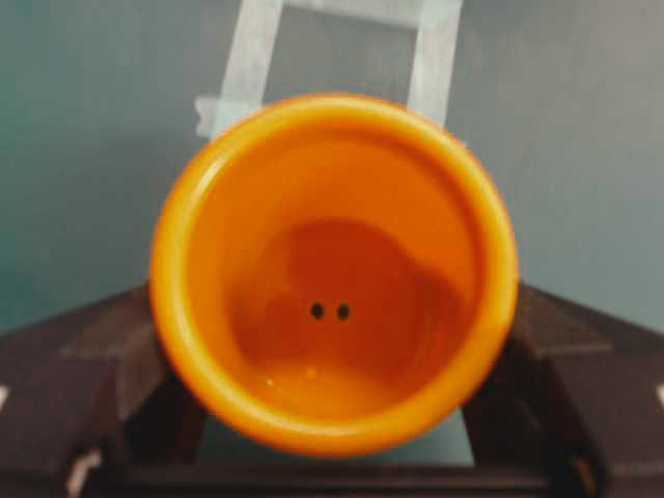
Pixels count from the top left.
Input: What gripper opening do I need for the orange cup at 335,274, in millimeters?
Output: ~57 millimeters.
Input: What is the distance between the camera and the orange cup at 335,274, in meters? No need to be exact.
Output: ~0.15 meters.
